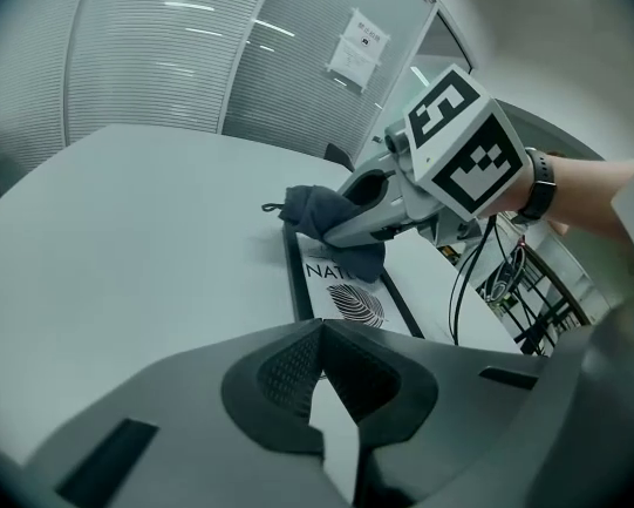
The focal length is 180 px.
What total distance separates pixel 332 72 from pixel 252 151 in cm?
100.7

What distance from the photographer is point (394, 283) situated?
0.875 feet

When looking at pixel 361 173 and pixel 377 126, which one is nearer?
pixel 361 173

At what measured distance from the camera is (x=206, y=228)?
194mm

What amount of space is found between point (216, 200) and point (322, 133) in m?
1.258

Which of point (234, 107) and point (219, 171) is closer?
point (219, 171)

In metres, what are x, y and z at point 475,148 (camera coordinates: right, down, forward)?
(0.090, -0.058, 0.070)

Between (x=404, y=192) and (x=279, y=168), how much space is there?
39.6 cm

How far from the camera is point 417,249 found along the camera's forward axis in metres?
0.405

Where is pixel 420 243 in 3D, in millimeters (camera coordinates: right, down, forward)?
(280, -25, 441)

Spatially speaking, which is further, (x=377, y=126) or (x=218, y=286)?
(x=377, y=126)

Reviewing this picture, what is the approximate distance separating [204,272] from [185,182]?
19.3 cm

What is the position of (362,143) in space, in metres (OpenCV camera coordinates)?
(0.410, -0.983, 1.382)

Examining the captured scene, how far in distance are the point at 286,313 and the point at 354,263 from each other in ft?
0.321

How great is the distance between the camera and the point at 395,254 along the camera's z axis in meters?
0.337

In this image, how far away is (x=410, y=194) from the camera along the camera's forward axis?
125 millimetres

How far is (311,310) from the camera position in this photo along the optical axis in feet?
0.557

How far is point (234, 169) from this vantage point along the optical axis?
33.8 cm

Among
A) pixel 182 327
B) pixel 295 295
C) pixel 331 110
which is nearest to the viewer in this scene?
pixel 182 327

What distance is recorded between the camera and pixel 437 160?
8.0cm

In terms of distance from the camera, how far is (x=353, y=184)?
19.2 centimetres

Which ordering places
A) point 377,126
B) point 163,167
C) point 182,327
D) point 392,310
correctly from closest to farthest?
point 182,327 → point 392,310 → point 163,167 → point 377,126

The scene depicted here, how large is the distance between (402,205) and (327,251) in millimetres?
129
